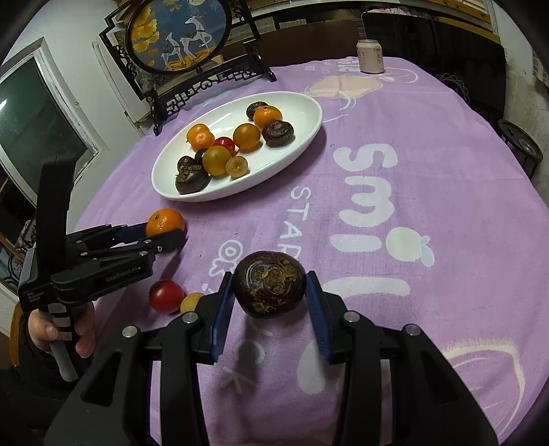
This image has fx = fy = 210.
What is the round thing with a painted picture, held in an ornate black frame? A decorative painted screen
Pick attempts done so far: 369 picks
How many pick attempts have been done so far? 369 picks
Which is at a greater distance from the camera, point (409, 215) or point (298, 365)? Point (409, 215).
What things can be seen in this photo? Fruit, white dish, can, painted screen, grippers, hand, table
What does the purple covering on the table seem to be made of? It seems to be made of cloth.
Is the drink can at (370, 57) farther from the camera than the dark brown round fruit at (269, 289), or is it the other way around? The drink can.
